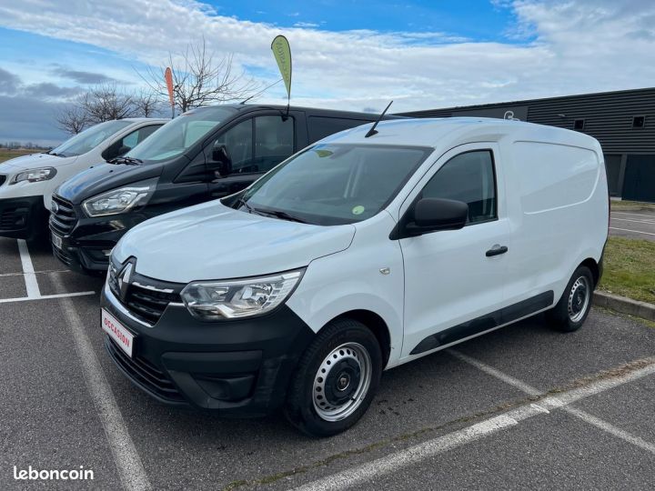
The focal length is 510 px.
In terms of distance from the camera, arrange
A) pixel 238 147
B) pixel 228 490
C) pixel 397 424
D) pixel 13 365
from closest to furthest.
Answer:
pixel 228 490, pixel 397 424, pixel 13 365, pixel 238 147

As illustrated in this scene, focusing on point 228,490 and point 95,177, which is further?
point 95,177

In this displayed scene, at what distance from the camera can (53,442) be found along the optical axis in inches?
111

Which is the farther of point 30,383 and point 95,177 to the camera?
point 95,177

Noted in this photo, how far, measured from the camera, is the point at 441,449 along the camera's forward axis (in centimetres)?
291

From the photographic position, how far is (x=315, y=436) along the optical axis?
2.94 metres

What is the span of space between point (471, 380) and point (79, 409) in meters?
2.68

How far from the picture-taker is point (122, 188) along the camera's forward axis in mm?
5059

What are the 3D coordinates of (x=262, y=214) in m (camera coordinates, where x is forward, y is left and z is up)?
(3.48, 0.44, 0.21)

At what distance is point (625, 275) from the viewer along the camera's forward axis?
648 centimetres

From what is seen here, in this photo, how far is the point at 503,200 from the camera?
3848 millimetres

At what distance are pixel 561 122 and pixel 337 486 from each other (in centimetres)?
3166

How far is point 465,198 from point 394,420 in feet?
5.20

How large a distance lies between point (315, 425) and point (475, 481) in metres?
0.89

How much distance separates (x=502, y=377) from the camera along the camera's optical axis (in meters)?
3.89

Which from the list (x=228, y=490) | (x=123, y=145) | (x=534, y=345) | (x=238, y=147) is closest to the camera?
(x=228, y=490)

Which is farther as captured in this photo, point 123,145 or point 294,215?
point 123,145

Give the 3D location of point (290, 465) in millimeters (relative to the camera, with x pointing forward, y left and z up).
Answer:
(2713, 194, -1164)

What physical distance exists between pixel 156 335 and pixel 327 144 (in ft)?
7.09

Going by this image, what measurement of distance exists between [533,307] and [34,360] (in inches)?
154

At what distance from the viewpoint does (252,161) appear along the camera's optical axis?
580cm

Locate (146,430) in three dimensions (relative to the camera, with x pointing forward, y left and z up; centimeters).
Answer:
(298, 105, -107)

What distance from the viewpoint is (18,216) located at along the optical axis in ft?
22.2
